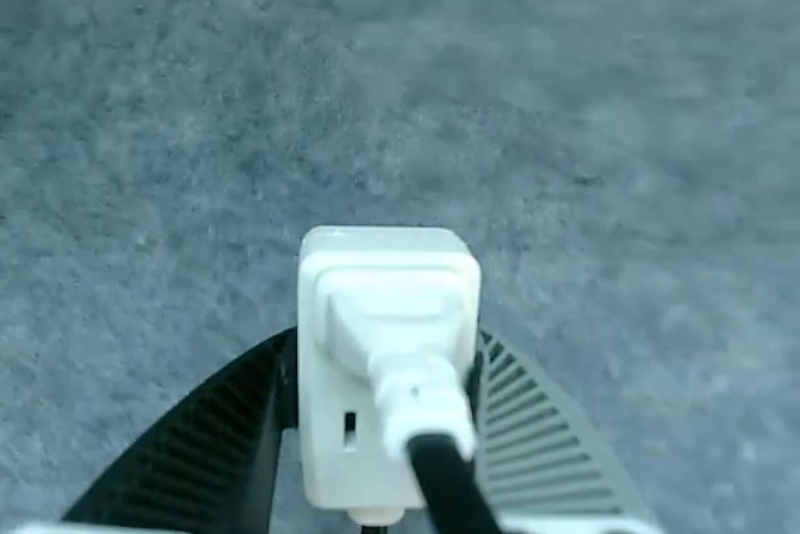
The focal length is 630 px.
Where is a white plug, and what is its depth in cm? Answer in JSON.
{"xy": [388, 295], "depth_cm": 11.2}
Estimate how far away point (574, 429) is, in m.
0.099
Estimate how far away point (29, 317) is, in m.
0.200
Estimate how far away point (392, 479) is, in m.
0.122
